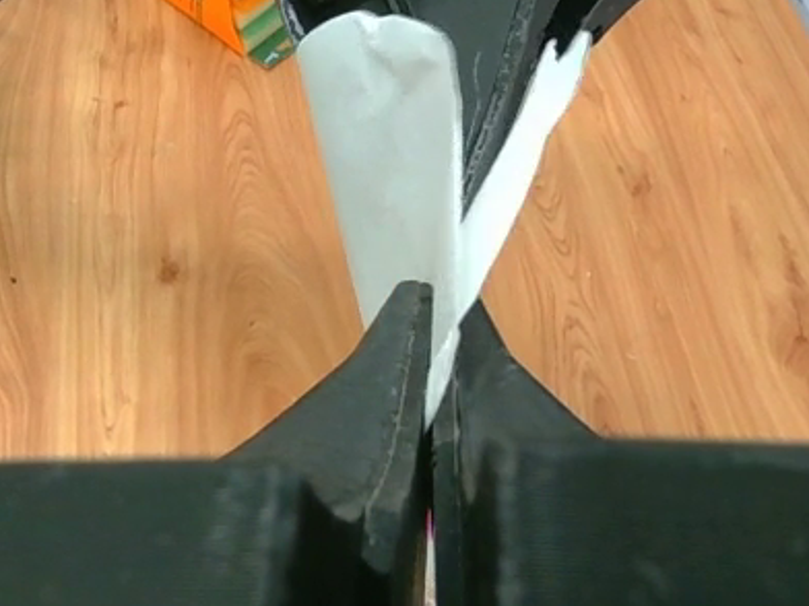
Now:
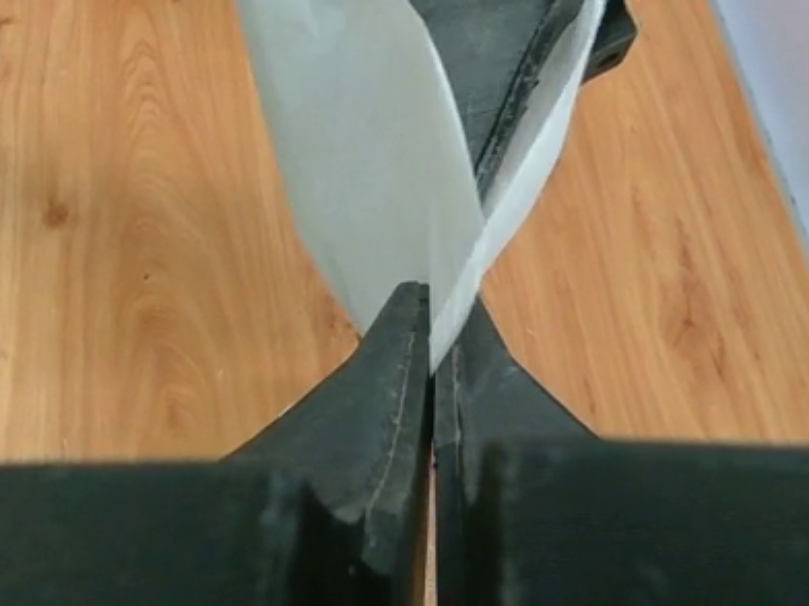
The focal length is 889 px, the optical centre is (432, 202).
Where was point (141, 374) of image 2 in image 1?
[250, 412]
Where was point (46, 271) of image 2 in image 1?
[162, 322]
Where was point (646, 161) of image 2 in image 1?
[744, 180]
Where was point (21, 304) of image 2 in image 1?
[141, 353]
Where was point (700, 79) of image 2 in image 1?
[797, 93]
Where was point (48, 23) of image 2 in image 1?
[156, 103]
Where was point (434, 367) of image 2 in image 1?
on the gripper
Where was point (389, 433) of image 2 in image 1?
on the gripper
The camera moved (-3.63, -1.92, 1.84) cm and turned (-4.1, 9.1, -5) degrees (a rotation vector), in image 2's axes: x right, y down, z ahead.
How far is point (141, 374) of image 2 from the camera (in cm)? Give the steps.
Match in image 1: (250, 412)
Lens distortion: small
Corrected for the turn = (250, 412) rotated by (4.1, -9.1, 5) degrees = (85, 331)
Disparity in x = 85 - 141 = -56 px
Pixels from centre = 85 - 432 = -347 px
Depth = (focal length × move right - pixels from centre × move ahead) / disparity = (889 × (-3.63) - (-347) × 1.84) / (-56) = (-3227.07 - (-638.48)) / (-56) = -2588.59 / (-56) = 46.2 cm
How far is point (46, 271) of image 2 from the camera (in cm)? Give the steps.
Match in image 1: (162, 322)
Lens distortion: small
Corrected for the turn = (162, 322) rotated by (4.1, -9.1, 5) degrees = (-6, 232)
Disparity in x = -6 - 46 = -52 px
Pixels from centre = -6 - 432 = -438 px
Depth = (focal length × move right - pixels from centre × move ahead) / disparity = (889 × (-3.63) - (-438) × 1.84) / (-52) = (-3227.07 - (-805.92)) / (-52) = -2421.15 / (-52) = 46.6 cm
